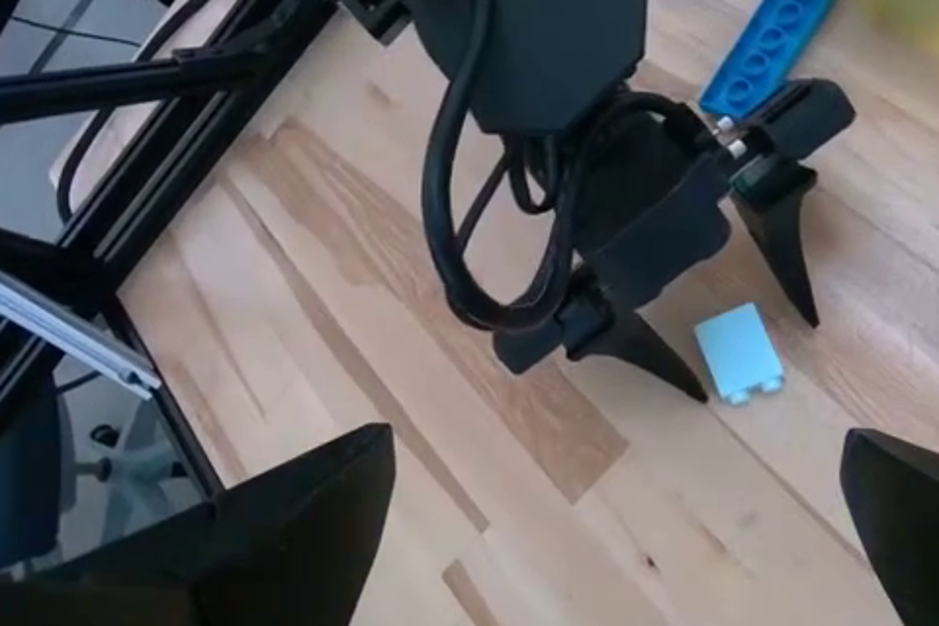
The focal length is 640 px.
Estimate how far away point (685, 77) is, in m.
0.368
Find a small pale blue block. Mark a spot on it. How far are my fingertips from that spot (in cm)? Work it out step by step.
Where the fingertips would meet: pixel (627, 453), depth ≈ 10.9 cm
Small pale blue block: pixel (738, 349), depth ≈ 31.2 cm
Forward = object depth − fingertip depth = 31.2 − 10.9 = 20.3 cm
Right of the fingertips ≈ 7.4 cm
Down from the fingertips ≈ -1.6 cm
Total distance = √(forward² + right² + down²) = √(20.3² + 7.4² + (-1.6)²) = 21.7 cm
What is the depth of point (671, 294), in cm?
34.6
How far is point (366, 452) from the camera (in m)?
0.094
